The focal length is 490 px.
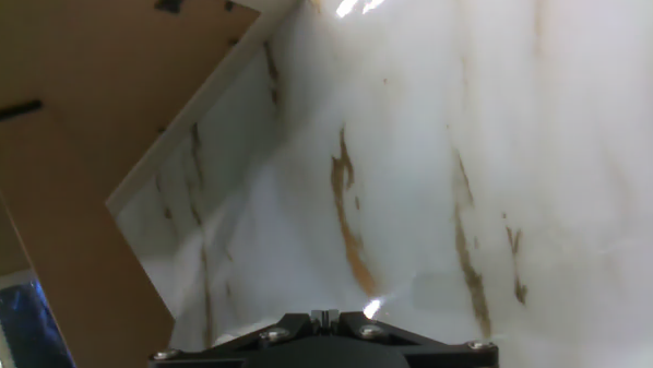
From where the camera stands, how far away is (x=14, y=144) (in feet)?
0.880

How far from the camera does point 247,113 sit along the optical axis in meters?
0.373

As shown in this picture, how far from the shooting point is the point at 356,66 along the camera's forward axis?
1.060 feet

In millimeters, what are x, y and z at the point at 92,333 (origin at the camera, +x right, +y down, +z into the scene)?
(-163, 104, 348)

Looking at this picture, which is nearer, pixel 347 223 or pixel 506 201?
pixel 506 201

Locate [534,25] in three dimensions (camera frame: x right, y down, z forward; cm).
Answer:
(11.1, -8.5, 26.4)

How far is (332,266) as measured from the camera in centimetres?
32.6

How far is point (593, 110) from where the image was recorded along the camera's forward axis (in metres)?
0.246

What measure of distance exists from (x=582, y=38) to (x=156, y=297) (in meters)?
0.332

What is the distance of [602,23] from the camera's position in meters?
0.246

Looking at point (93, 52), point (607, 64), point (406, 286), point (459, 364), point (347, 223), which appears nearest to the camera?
point (459, 364)

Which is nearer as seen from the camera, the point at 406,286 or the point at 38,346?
the point at 406,286

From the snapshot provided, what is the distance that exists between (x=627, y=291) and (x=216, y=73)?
289 millimetres

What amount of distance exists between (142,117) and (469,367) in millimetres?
302

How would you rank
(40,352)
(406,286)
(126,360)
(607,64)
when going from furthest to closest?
(40,352) → (126,360) → (406,286) → (607,64)

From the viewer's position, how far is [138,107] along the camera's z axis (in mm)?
338

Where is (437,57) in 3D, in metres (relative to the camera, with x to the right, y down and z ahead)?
(0.066, -0.075, 0.293)

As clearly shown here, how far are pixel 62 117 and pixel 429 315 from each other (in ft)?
0.809

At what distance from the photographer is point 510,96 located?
0.882 ft

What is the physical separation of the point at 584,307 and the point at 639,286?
0.026m

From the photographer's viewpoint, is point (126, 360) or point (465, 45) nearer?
point (465, 45)

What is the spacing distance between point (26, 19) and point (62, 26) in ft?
0.060

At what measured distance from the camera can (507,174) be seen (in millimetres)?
268
